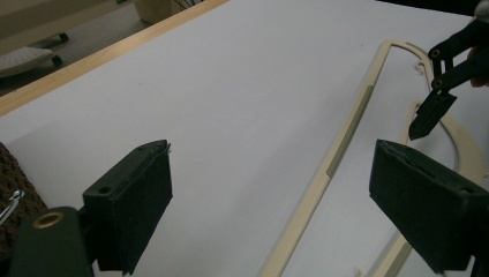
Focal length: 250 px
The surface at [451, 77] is 87 millimetres above the work surface.
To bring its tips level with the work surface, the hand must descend 117 millimetres.
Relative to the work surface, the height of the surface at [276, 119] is 0 millimetres.
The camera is 208 millimetres above the work surface.
